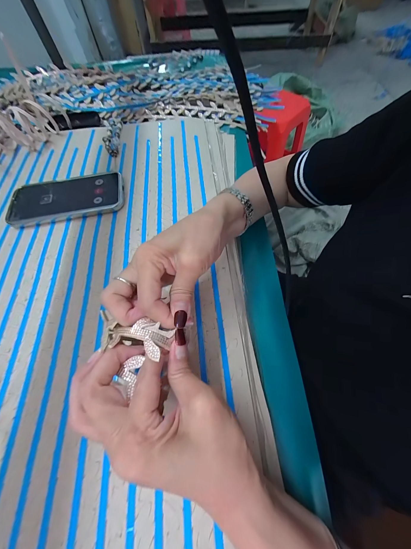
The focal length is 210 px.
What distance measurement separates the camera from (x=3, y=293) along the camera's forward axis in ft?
0.90

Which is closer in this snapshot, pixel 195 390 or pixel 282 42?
pixel 195 390

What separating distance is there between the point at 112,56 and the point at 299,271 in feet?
6.80

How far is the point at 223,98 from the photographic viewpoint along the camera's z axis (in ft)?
1.52

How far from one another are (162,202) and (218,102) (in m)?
0.32

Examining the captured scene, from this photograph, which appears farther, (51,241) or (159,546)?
(51,241)

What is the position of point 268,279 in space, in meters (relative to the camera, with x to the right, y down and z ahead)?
(0.090, 0.006, 0.299)

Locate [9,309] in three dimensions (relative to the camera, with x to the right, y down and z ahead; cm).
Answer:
(-24.1, 4.2, 26.3)

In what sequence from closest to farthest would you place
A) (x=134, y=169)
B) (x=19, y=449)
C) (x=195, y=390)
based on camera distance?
(x=195, y=390), (x=19, y=449), (x=134, y=169)

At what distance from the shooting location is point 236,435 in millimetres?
135

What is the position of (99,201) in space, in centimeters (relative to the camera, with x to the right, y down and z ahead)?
(-16.3, -11.3, 31.9)

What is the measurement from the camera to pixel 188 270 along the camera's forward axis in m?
0.17

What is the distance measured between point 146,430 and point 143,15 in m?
2.76

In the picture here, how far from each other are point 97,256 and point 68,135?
12.74 inches

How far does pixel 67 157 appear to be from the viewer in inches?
15.53

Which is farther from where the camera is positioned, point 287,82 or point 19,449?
point 287,82

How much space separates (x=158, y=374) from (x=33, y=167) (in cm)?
44.8

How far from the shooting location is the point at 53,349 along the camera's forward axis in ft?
0.79

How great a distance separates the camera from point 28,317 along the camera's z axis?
0.849 feet

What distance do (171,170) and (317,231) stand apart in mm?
829

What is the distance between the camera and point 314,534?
0.15 m

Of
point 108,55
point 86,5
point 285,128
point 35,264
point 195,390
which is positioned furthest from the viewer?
point 108,55

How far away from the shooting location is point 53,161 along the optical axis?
385 mm
